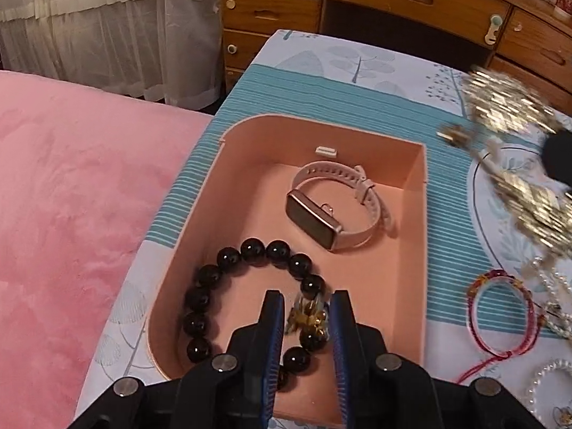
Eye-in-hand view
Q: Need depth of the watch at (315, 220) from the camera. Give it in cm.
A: 20.4 cm.
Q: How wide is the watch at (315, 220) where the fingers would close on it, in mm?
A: 61 mm.
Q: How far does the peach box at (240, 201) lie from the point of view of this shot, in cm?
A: 22.4 cm.
